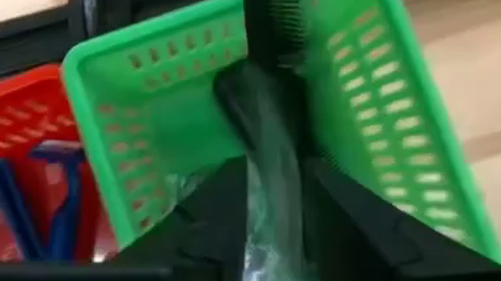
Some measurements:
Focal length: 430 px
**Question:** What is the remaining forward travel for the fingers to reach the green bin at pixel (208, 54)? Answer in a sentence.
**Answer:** Along where the gripper points, the separation between its tips and the green bin at pixel (208, 54) is 6.9 centimeters.

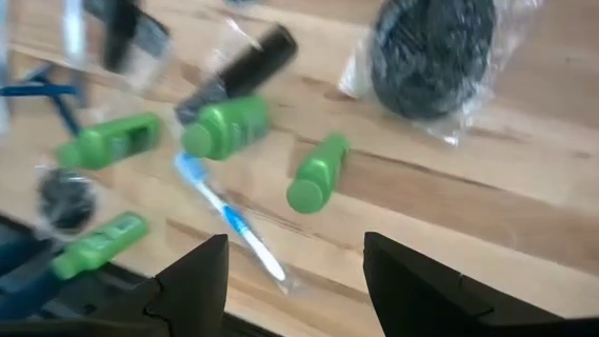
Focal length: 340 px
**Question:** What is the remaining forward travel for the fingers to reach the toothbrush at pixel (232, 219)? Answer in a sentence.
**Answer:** Along where the gripper points, the separation between its tips and the toothbrush at pixel (232, 219) is 20.5 centimeters.

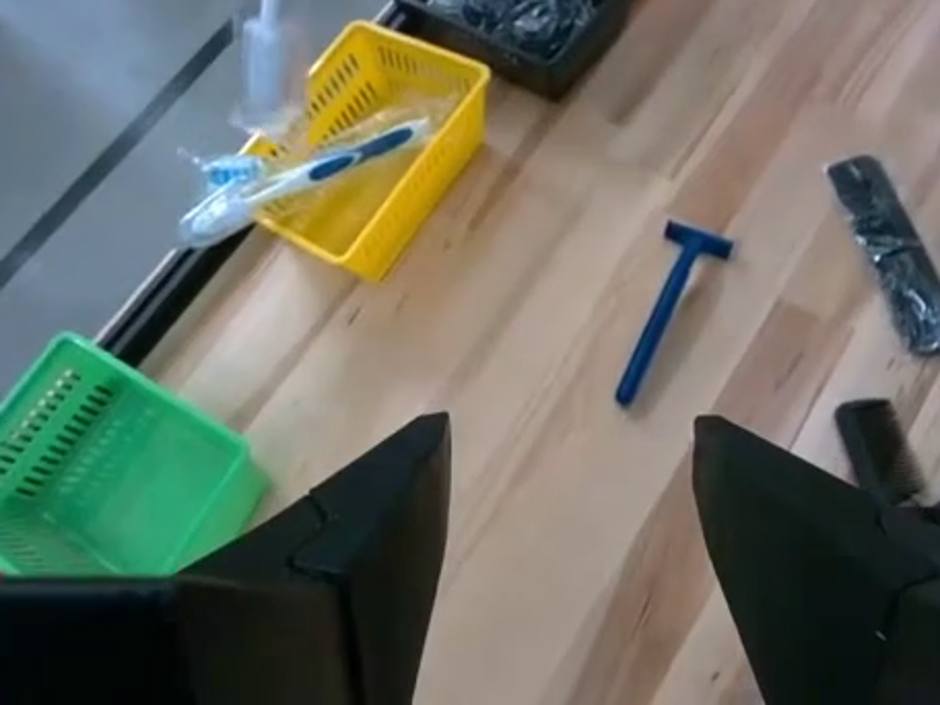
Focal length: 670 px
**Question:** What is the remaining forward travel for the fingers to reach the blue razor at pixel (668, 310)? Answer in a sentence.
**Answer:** Along where the gripper points, the separation between its tips and the blue razor at pixel (668, 310) is 25.7 centimeters.

